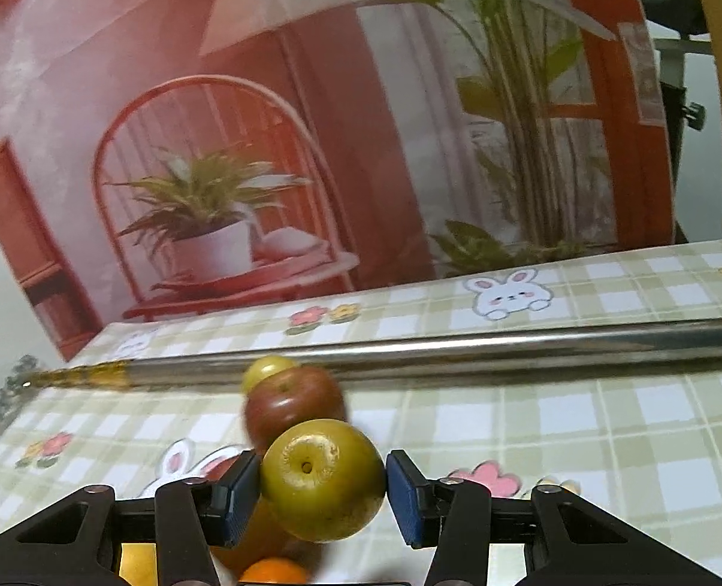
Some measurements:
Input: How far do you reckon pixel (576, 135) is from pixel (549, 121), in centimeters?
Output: 4.0 centimeters.
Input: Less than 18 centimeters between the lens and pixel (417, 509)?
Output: Yes.
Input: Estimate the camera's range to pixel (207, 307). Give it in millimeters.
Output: 760 millimeters.
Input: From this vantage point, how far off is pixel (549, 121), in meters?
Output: 0.533 meters.
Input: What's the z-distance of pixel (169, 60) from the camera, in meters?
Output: 0.556 meters.
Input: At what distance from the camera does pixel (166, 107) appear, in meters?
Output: 0.593 meters.
